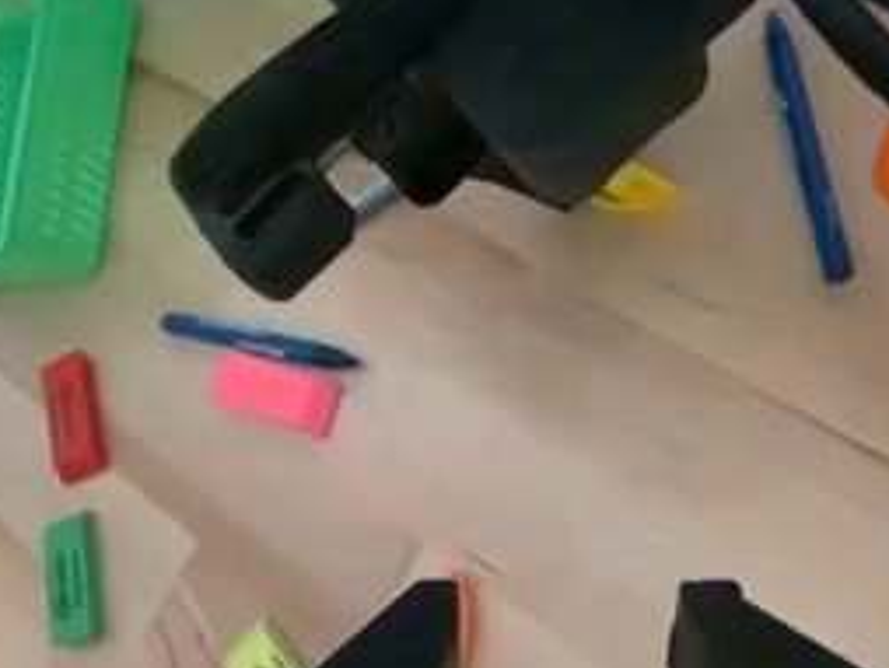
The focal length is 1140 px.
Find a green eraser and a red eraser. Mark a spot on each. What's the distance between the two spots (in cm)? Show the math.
Green eraser: at (71, 540), depth ≈ 42.3 cm
Red eraser: at (71, 375), depth ≈ 43.9 cm
Gap in the image plane ≈ 6.2 cm
Depth gap = 43.9 − 42.3 = 1.6 cm
Straight-line distance = √(gap in the image plane² + depth gap²) = √(6.2² + 1.6²) = 6.4 cm
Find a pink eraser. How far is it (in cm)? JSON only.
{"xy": [264, 389], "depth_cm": 39.8}
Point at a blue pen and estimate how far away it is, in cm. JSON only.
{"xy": [817, 194], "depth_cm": 32.2}
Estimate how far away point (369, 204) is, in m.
0.394
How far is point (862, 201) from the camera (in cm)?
32.0
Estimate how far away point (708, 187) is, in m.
0.343
